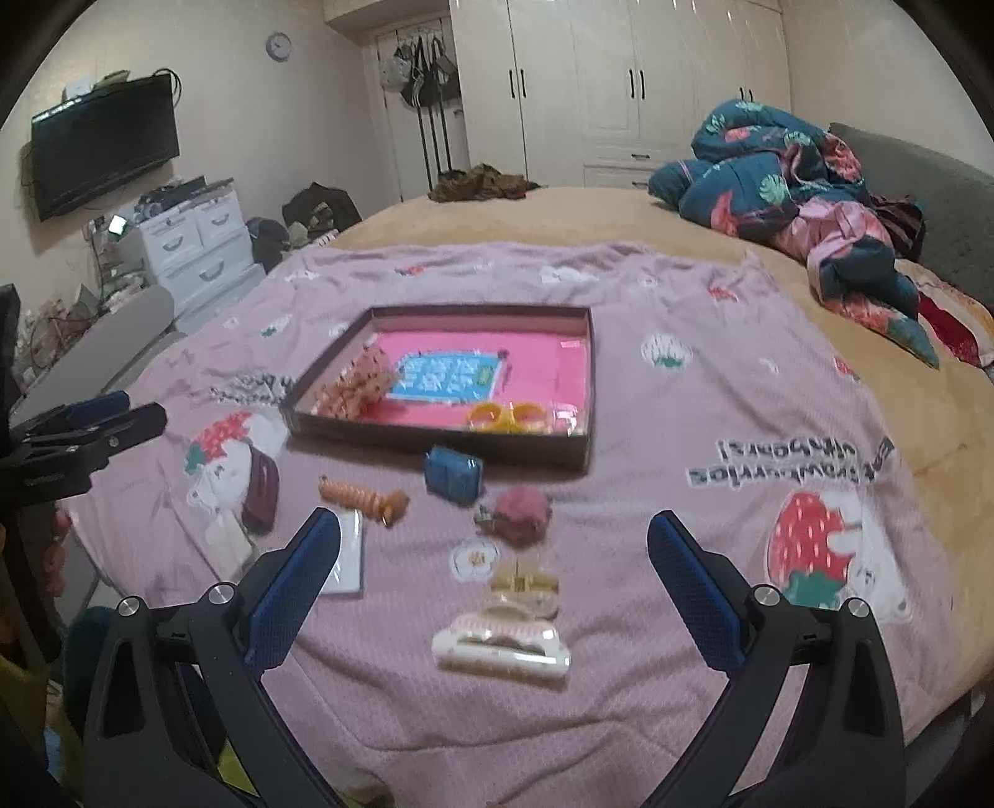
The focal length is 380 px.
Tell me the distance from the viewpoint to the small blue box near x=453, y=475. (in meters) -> 0.285
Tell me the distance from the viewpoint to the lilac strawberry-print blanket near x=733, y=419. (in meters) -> 0.315
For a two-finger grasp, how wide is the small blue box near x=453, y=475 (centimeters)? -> 4.8
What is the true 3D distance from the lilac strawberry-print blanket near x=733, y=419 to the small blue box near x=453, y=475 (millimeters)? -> 265
